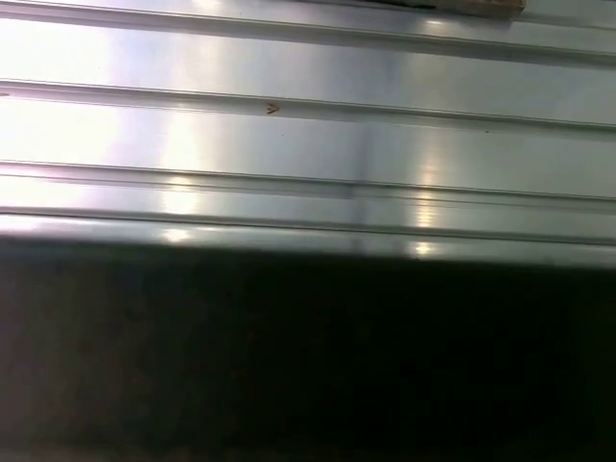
(1) Is the surface at 504,244 less than 40 centimeters out from the lens?
A) No B) Yes
Solution: B
(2) Need depth of the surface at 149,39 from the camera.
A) 19 centimeters B) 12 centimeters
Solution: A
(3) From the camera, how far is the surface at 171,24?
A) 33 centimeters B) 19 centimeters
Solution: B
(4) How far from the camera would you say the surface at 561,173 is?
A) 10 centimeters B) 21 centimeters C) 31 centimeters D) 14 centimeters
Solution: B
(5) Taking 8 centimeters as the threshold, is the surface at 237,113 beyond it from the camera?
A) Yes B) No
Solution: A
(6) please estimate depth for the surface at 450,181
A) 20 centimeters B) 12 centimeters
Solution: A
